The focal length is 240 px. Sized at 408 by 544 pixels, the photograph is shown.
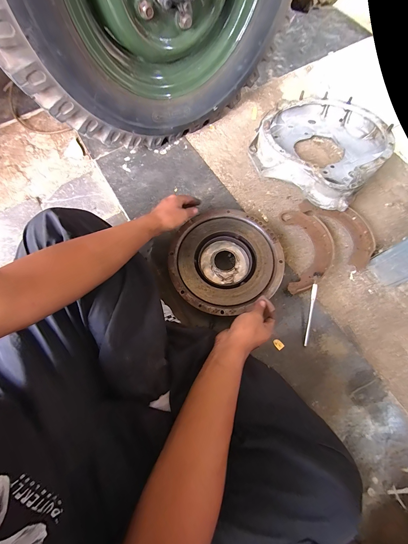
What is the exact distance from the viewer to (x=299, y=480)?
0.885 ft

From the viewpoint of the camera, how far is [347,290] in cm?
57.6

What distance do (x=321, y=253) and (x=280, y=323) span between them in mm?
208

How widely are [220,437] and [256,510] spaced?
0.080 metres

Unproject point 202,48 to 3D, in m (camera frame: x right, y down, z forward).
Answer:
(-0.004, -0.598, 0.633)

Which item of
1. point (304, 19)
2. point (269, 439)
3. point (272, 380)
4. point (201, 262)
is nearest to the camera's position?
point (269, 439)

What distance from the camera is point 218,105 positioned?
72.3 centimetres

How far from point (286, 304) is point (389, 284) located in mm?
237

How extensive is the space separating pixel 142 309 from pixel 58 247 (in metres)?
0.173

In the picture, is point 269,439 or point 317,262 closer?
point 269,439

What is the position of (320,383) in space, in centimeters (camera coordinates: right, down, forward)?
(25.3, 24.0, 51.1)

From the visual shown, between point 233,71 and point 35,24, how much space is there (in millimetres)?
477

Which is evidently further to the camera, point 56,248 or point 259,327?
point 259,327

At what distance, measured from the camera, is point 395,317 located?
0.548 m

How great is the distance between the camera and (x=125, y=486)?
0.319m

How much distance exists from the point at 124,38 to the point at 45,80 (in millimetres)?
209

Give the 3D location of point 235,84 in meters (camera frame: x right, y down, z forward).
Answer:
(0.094, -0.550, 0.694)

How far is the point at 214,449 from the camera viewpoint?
0.943 feet

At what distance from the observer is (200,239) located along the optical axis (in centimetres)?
58.7

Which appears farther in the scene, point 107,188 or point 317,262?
point 107,188

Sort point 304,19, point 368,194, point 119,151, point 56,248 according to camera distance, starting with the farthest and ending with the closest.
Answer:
point 304,19 → point 119,151 → point 368,194 → point 56,248

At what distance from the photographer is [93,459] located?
0.338m

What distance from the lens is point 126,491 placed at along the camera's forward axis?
31.4 cm
